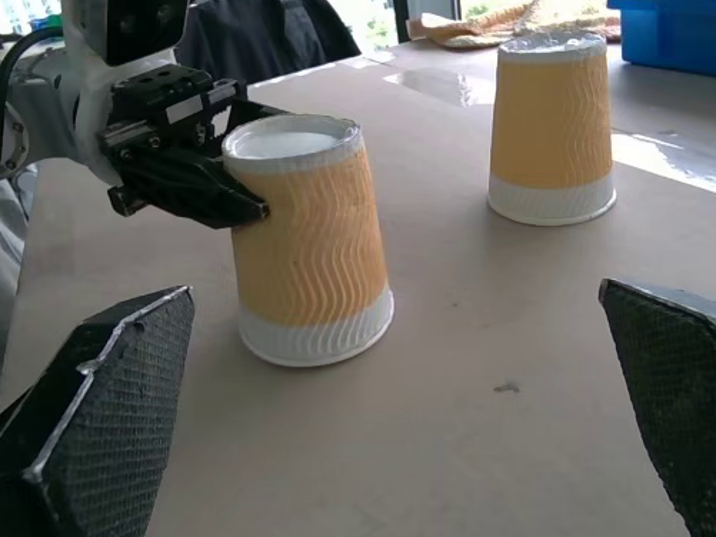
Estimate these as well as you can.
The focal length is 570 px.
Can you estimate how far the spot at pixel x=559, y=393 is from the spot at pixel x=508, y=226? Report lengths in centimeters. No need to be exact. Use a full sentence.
A straight line from the spot at pixel x=508, y=226 to the spot at pixel x=559, y=393 would be 12 centimeters long.
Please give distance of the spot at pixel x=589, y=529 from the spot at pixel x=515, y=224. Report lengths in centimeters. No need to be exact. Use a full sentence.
The segment joining the spot at pixel x=589, y=529 and the spot at pixel x=515, y=224 has a length of 17 centimeters.
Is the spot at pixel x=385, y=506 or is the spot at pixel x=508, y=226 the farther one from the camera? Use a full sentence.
Measured from the camera, the farther of the spot at pixel x=385, y=506 and the spot at pixel x=508, y=226 is the spot at pixel x=508, y=226.
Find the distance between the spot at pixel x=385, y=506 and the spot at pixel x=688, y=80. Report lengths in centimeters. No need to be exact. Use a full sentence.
The Euclidean distance from the spot at pixel x=385, y=506 to the spot at pixel x=688, y=80 measures 44 centimeters.
